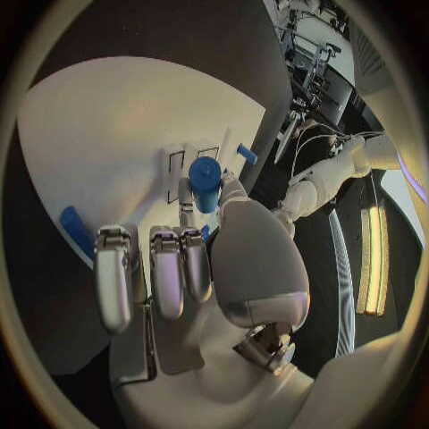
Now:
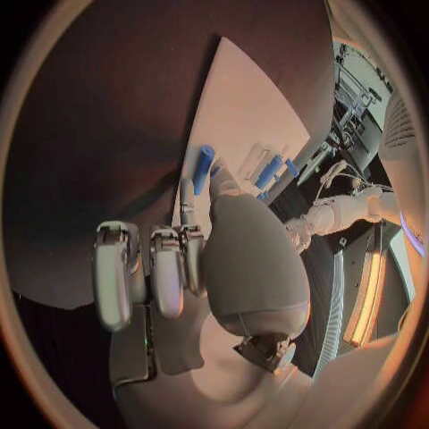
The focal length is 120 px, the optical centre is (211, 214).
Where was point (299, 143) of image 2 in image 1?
[251, 120]
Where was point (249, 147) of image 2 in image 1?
[149, 165]
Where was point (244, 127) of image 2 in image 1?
[114, 150]
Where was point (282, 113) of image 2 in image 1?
[186, 90]
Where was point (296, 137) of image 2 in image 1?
[240, 113]
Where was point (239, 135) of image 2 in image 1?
[114, 165]
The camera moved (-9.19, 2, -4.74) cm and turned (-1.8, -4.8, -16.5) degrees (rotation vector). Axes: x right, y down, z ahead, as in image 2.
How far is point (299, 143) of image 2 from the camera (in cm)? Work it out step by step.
Same point in image 1: (251, 120)
Lens distortion: too large to triangulate
Estimated depth ≈ 25.1 cm
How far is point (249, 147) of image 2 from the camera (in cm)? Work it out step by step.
Same point in image 1: (149, 165)
Lens distortion: too large to triangulate
Estimated depth ≈ 15.5 cm
